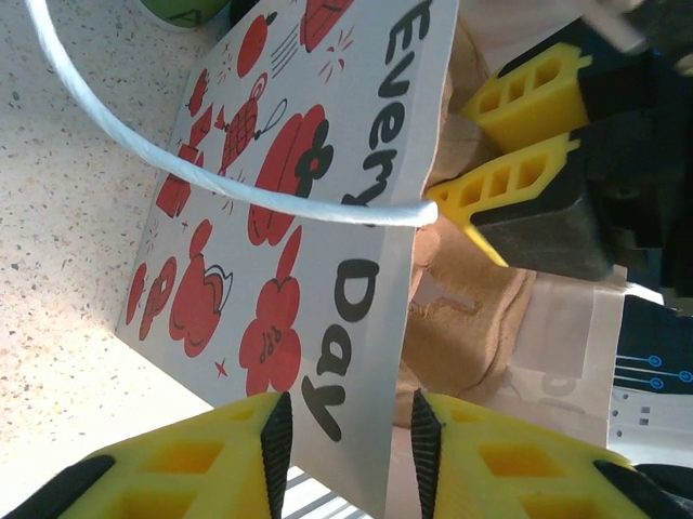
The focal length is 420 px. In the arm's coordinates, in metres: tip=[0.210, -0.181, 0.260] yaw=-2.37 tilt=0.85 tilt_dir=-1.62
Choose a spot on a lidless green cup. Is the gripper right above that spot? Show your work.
Lidless green cup: at (179, 15)
Spot straight below the gripper: (344, 410)
Gap right in the image ≈ 0.022 m, ignoring height (the point only appears left of the landing spot because of the viewpoint)
Gap up in the image ≈ 0.217 m
Image right, in the arm's axes = (cos(yaw), sin(yaw)) = (cos(-2.37), sin(-2.37)) = (-0.717, -0.697)
Image up, in the arm's axes = (-sin(yaw), cos(yaw)) = (0.697, -0.717)
Move = gap right × image right + gap up × image up = 0.022 × (-0.717, -0.697) + 0.217 × (0.697, -0.717) = (0.135, -0.171) m
New position = tip + move = (0.210, -0.181) + (0.135, -0.171) = (0.345, -0.352) m
Distance to move = √(0.135² + (-0.171)²) = 0.218 m
Lined up (within 0.02 m)? 0.218 ≥ 0.02, so no
